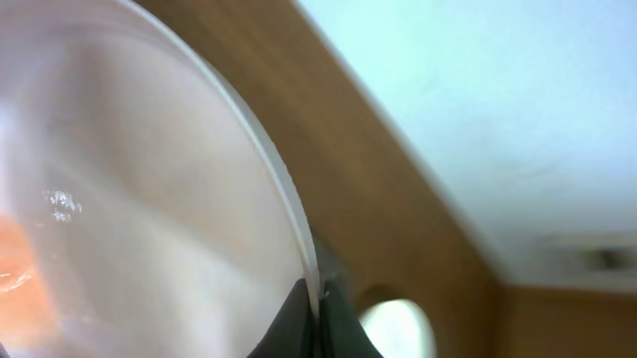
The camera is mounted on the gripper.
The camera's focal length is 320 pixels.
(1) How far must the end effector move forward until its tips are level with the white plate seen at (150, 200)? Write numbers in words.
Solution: three centimetres
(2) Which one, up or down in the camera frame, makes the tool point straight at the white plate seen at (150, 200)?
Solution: up
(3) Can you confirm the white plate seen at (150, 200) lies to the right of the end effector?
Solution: nope
